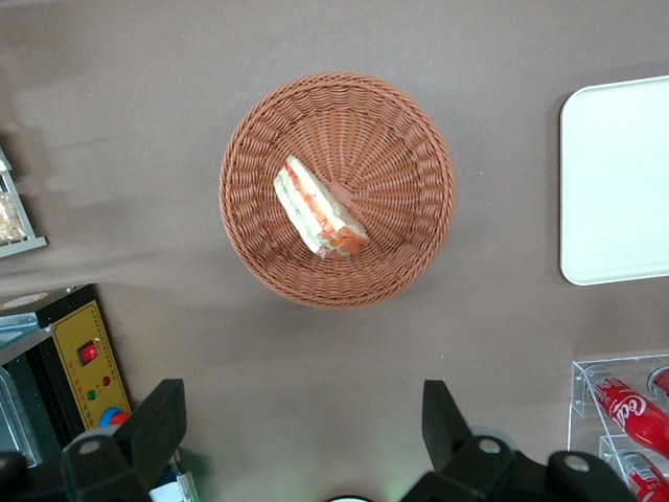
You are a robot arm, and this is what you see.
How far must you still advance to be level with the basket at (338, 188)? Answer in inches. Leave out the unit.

15.5

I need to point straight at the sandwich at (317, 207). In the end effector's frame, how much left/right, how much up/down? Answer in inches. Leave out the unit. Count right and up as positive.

(-0.3, +2.3)

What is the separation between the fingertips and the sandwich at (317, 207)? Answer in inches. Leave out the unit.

12.4

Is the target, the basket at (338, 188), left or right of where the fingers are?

right

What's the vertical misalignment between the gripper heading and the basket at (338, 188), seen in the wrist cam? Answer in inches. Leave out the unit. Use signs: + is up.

+3.1

